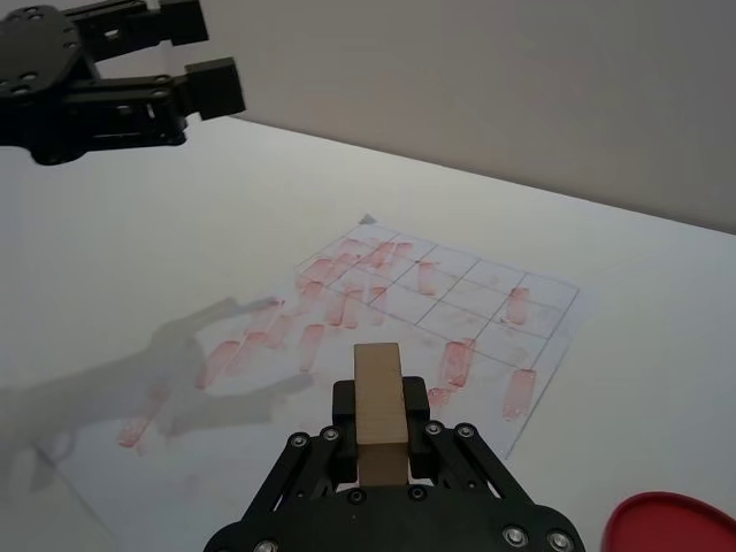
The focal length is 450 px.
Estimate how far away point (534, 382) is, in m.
0.256
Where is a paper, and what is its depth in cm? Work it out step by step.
Position in the image: (481, 327)
Opposite edges: (67, 452), (578, 296)
Apparent size = sqrt((578 - 67)^2 + (452 - 296)^2) = 534 px
True size: about 32.1 cm
Distance from the camera = focal length * true size / apparent size = 450 * 32.1 / 534 = 27.1 cm
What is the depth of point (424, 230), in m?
0.398
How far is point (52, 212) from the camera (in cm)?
46.5
